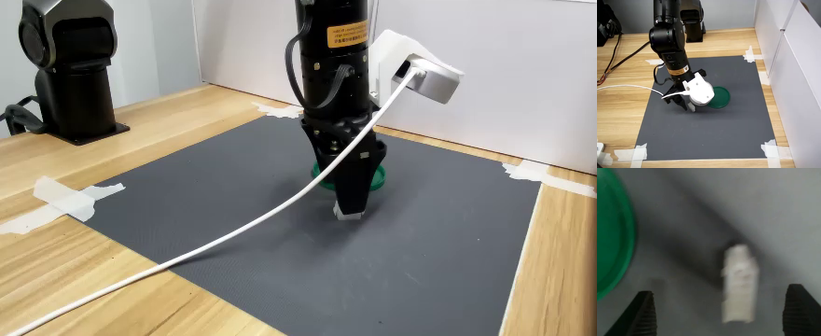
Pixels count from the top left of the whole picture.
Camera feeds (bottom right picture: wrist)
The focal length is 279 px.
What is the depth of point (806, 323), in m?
0.093
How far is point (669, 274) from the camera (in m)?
0.141
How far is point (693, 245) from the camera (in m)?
0.136
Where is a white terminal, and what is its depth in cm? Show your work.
Location: (739, 283)
Edges: (740, 244), (740, 321)
Span in the image = 321 - 244 = 77 px
Physical span ≈ 3.3 cm
Depth = focal length · physical span / span in the image = 279 · 3.3 / 77 = 12.0 cm
